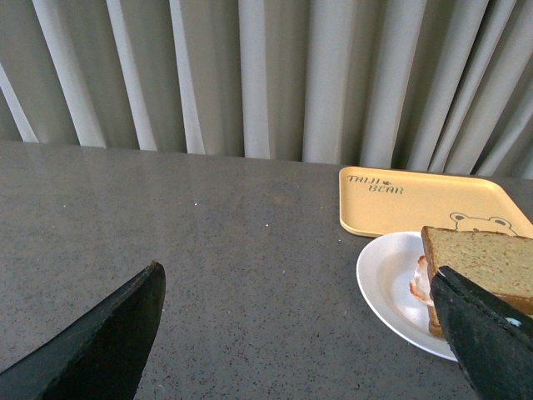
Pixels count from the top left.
> gripper pushed 8 cm where it points... still short of the sandwich?
yes
> gripper pushed 19 cm where it points... still short of the plate at pixel <387, 260>?
yes
> left or right of the gripper, the plate at pixel <387, 260>?
right
> Side of the sandwich with respect to the end effector: left or right?
right
